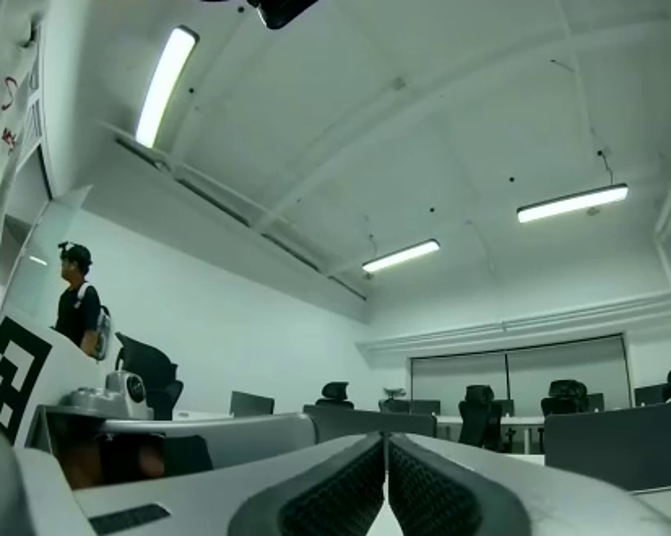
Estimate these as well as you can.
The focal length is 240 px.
| the point at <173, 312> camera distance (centimeters) | 281 |
| further back: the point at <215, 367> or the point at <489, 314> | point at <489, 314> |
| the point at <281, 114> camera depth (centimeters) | 251 |
| the point at <525, 116> ↔ the point at <173, 312> distance (centimeters) | 438 |
| the point at <525, 116> distance from viewpoint (centimeters) | 182 |
| depth reading for the point at <350, 171> (centimeters) | 301 |
